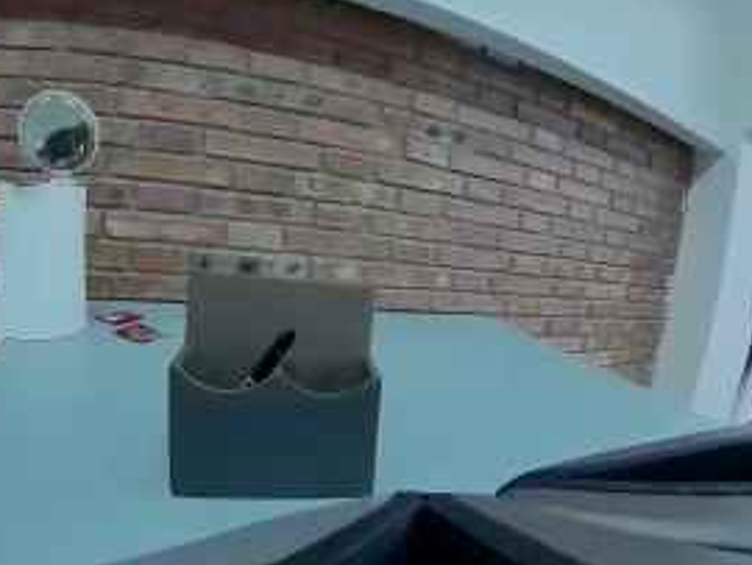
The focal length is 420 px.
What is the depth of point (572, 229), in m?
1.135
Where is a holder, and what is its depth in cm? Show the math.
Location: (274, 404)
Opposite edges: (168, 383), (379, 389)
Apparent size = sqrt((379 - 168)^2 + (389 - 383)^2) = 211 px
Actual size ≈ 15.2 cm
Distance from the camera = focal length * actual size / apparent size = 420 * 15.2 / 211 = 30.3 cm
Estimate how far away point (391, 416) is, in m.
0.457
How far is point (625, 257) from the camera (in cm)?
125.8
